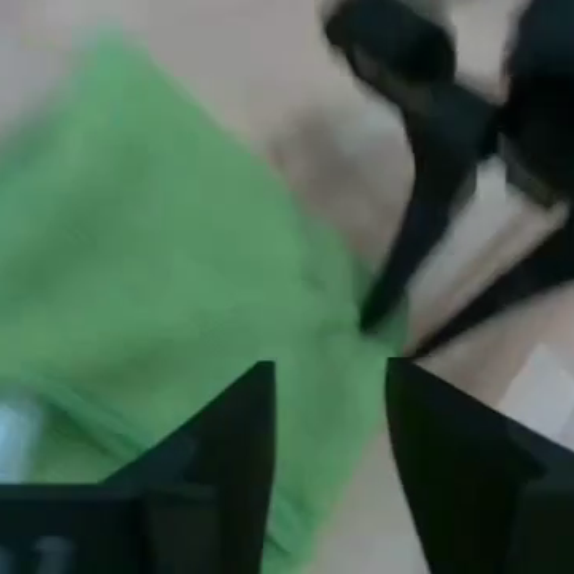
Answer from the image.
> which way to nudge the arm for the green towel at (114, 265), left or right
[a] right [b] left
b
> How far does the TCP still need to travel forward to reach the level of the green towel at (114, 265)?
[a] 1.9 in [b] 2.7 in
b
